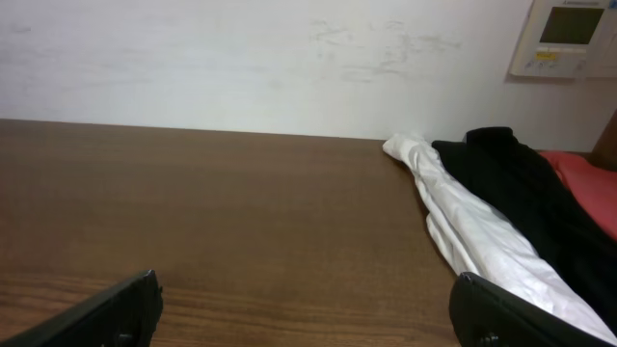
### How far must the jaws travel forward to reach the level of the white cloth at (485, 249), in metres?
Approximately 0.181 metres.

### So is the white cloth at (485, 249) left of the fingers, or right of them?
Right.

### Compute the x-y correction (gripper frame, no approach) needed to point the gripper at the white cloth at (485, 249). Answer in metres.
Right: 0.179 metres / down: 0.128 metres.

